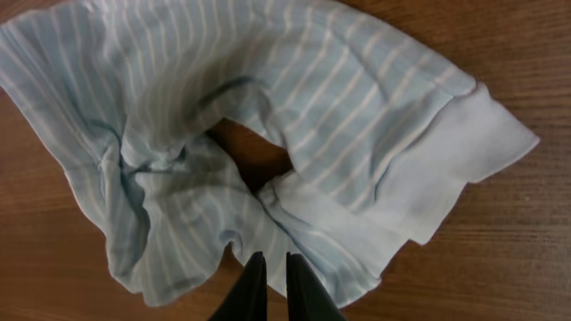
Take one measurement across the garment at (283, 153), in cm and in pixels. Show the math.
Actual span ≈ 24.2 cm
Edge pixels: (51, 153), (525, 153)
Span in the image = 525 − 51 = 474 px
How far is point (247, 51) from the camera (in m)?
0.146
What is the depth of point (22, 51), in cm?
15.5
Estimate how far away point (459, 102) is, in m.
0.109
